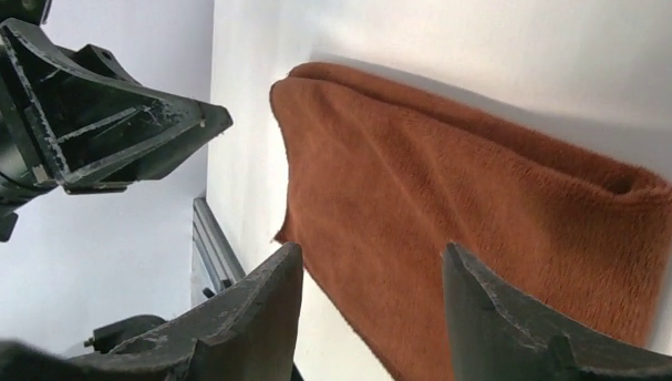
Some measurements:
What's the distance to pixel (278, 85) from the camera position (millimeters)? About 381 millimeters.
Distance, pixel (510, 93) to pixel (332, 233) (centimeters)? They're about 16.9 centimeters apart.
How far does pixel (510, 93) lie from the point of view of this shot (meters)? Looks like 0.190 meters.
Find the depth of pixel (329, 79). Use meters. About 0.322 meters from the camera.
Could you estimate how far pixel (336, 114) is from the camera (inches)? 12.2 inches.
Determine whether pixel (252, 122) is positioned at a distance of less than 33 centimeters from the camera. no
